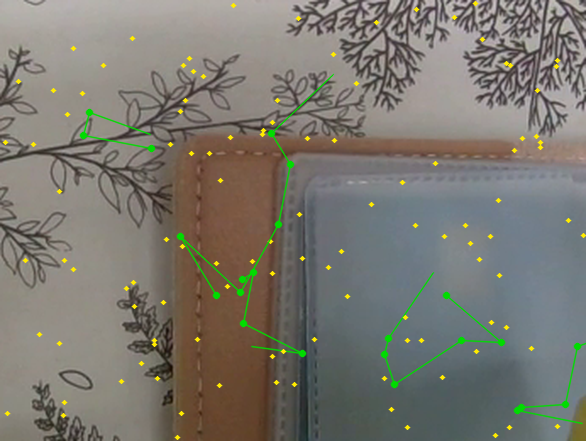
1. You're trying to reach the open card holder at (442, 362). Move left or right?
right
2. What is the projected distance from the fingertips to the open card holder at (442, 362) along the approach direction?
~1.8cm
